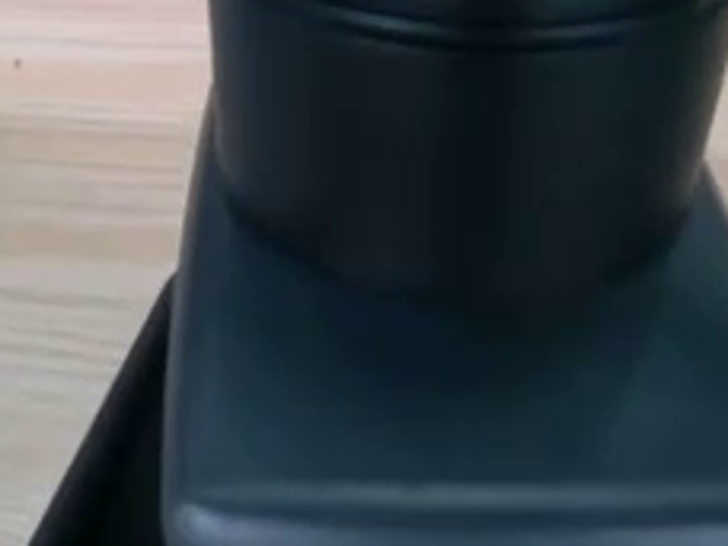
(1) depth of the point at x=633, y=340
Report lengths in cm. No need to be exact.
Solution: 7 centimeters
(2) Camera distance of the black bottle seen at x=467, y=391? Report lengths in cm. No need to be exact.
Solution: 6 centimeters
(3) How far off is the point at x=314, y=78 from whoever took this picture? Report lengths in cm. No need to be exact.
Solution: 6 centimeters
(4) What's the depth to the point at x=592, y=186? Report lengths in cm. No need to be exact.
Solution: 7 centimeters
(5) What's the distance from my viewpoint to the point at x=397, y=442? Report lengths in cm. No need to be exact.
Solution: 6 centimeters
